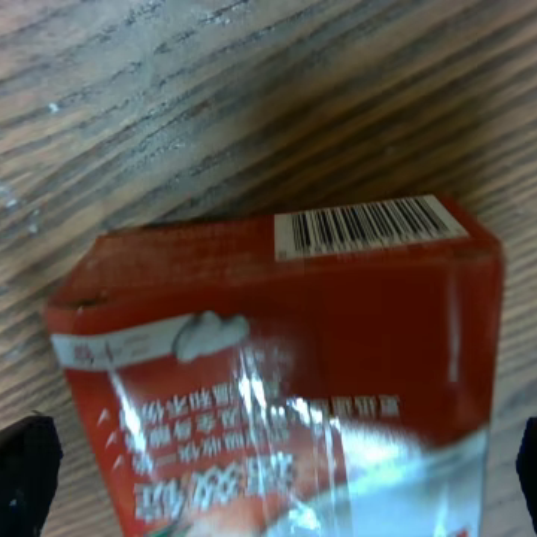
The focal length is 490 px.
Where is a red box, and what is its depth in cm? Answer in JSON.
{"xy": [275, 342], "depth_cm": 7.5}
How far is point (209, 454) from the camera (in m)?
0.08
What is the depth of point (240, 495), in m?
0.09
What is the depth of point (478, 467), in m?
0.09
